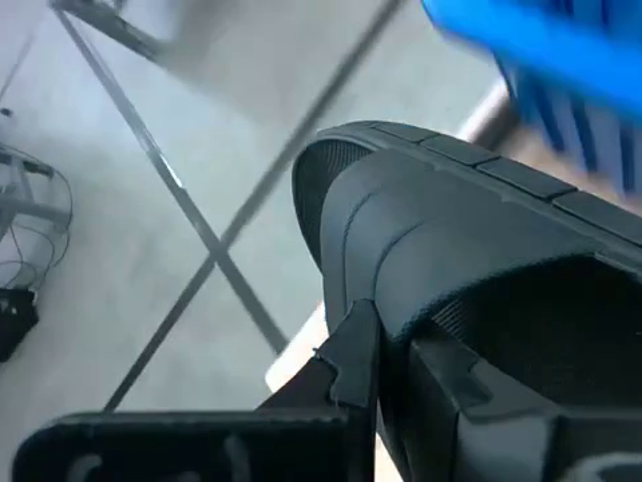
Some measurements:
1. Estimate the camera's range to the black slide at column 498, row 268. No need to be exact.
8 cm.
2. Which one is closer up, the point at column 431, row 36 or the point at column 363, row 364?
The point at column 363, row 364 is in front.
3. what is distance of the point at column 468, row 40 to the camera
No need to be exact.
Somewhere near 21 cm.
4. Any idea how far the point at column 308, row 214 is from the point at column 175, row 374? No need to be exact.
Close to 197 cm.
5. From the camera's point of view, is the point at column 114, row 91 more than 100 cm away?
yes
